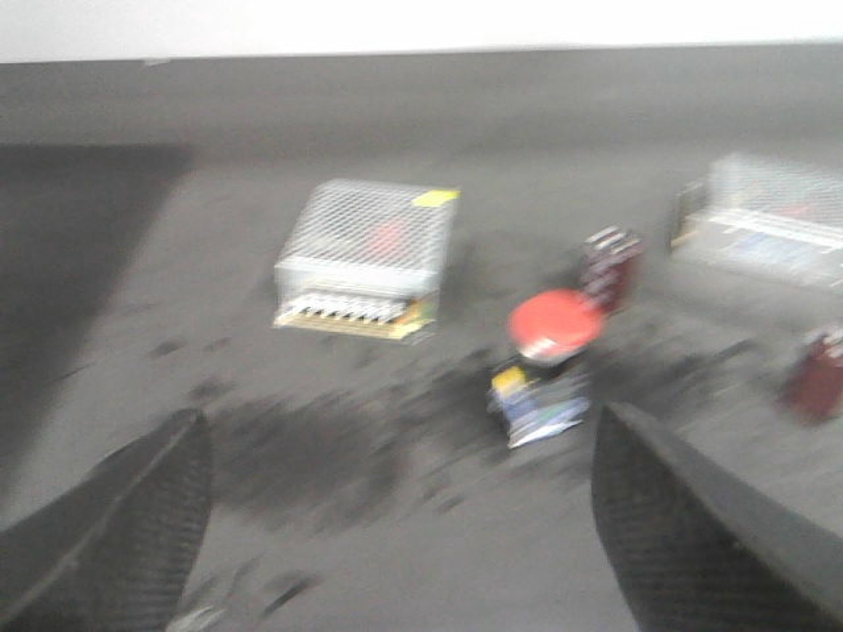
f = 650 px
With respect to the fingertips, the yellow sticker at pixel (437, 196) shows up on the right side of the frame.
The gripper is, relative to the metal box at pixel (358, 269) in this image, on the right.
